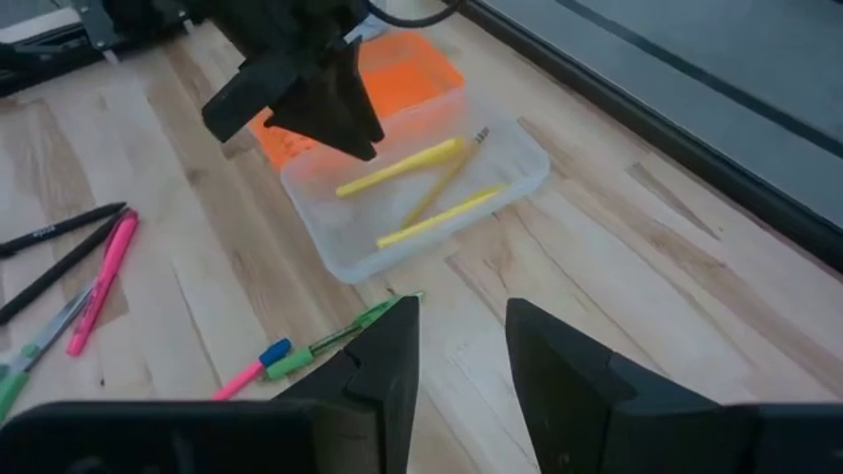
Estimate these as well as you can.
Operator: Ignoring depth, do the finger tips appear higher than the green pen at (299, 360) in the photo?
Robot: Yes.
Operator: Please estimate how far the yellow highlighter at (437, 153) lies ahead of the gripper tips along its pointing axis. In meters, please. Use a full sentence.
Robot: The forward offset of the yellow highlighter at (437, 153) from the gripper's fingertips along the tool axis is 0.33 m.
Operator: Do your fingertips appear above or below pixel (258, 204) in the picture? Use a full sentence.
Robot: The fingertips appear below pixel (258, 204) in the picture.
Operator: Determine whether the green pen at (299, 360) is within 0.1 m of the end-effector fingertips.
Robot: No
